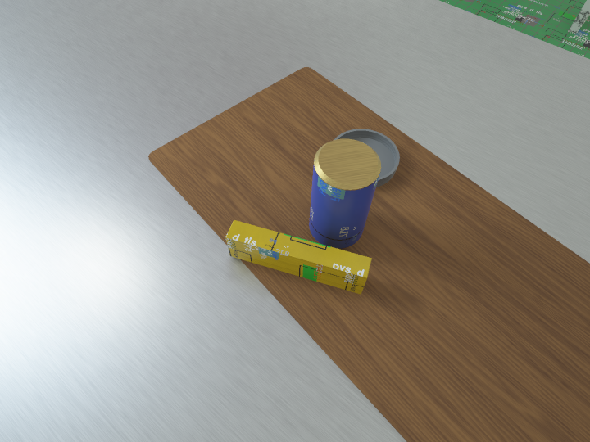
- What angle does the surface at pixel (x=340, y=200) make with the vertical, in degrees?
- 0 degrees.
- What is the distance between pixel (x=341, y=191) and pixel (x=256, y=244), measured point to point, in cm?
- 11.1 cm.
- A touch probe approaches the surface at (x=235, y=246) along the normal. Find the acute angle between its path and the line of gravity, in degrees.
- 90 degrees.
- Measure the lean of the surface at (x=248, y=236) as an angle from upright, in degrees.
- 90 degrees.
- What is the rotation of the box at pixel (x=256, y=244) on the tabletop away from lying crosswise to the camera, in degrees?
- 18 degrees.
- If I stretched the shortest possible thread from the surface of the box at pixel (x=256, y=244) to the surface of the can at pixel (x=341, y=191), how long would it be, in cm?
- 2.1 cm.
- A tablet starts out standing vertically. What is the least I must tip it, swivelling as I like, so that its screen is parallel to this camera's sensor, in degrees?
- 57 degrees.
